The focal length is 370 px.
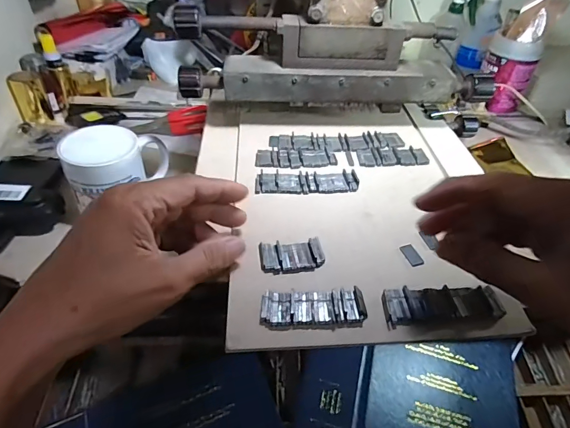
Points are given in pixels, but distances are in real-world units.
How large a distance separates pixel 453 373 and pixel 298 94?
0.447 meters

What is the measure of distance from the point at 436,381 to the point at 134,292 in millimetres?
474

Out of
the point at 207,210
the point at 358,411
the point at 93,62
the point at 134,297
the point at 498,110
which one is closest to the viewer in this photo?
the point at 134,297

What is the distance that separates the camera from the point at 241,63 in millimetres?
383

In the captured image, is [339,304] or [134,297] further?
[339,304]

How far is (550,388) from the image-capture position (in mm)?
538

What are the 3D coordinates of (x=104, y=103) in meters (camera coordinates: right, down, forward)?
(-0.298, -0.184, 0.622)

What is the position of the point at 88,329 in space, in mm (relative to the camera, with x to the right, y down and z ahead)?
(-102, 60, 199)

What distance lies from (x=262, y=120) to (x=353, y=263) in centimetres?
23.4

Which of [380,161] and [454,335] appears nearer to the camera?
[454,335]

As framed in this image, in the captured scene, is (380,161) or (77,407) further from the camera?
(77,407)

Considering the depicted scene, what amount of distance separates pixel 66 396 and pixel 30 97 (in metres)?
0.432

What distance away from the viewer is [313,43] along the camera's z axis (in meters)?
0.363

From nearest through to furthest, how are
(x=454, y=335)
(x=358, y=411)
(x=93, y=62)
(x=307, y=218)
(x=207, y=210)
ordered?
(x=454, y=335), (x=207, y=210), (x=307, y=218), (x=358, y=411), (x=93, y=62)

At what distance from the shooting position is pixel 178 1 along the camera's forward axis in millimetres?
735

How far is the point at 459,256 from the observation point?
0.223m

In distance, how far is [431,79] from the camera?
1.270 feet

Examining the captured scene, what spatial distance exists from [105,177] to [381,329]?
0.321 m

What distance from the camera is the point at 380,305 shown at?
0.848 ft

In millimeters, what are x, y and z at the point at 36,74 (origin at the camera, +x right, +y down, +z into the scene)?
(-379, -213, 575)

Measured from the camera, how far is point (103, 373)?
53.8 cm

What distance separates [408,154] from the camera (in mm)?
388

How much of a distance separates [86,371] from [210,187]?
0.421 metres
